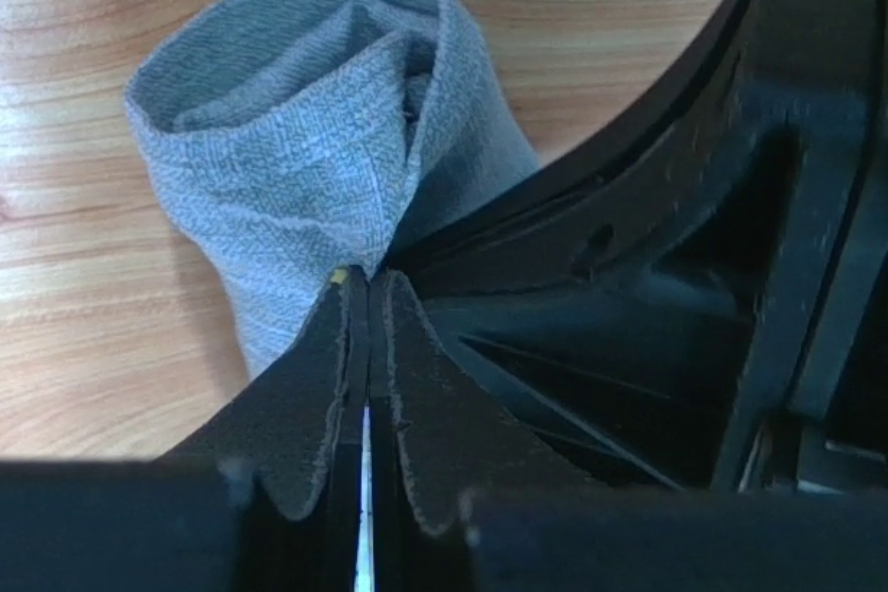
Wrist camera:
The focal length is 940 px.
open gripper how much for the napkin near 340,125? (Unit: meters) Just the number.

0.061

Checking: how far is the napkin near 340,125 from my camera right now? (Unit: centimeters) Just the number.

14.8

